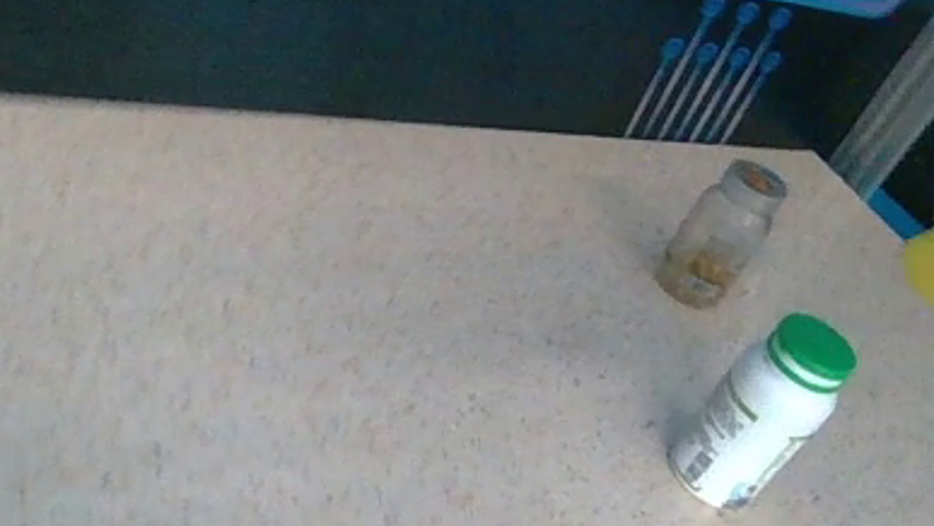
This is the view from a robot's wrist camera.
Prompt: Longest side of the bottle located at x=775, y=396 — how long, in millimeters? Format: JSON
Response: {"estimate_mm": 112}

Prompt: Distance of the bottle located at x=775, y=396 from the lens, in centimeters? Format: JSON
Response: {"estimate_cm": 44.9}

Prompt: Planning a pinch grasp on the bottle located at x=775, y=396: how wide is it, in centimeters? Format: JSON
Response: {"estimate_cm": 4.6}

